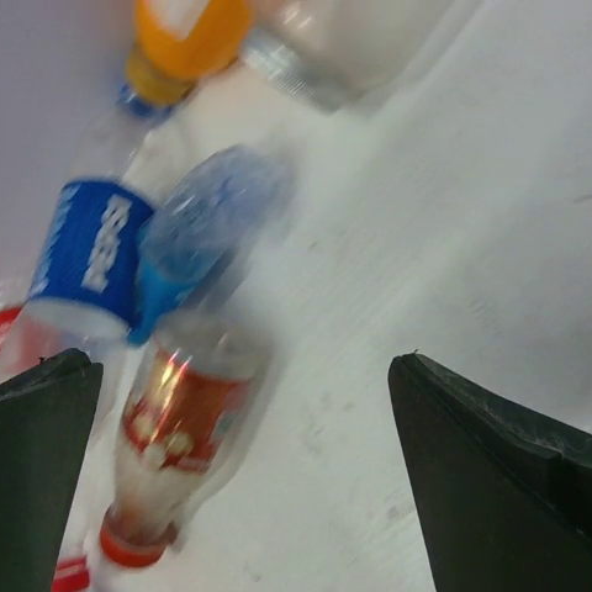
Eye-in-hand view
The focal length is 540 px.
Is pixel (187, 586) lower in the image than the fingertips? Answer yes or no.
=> Yes.
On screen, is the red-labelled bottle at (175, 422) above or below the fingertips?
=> The red-labelled bottle at (175, 422) appears below the fingertips in the photo.
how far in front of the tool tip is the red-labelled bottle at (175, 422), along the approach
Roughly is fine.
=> 4 cm ahead.
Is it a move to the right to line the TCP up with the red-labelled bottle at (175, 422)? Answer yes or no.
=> no
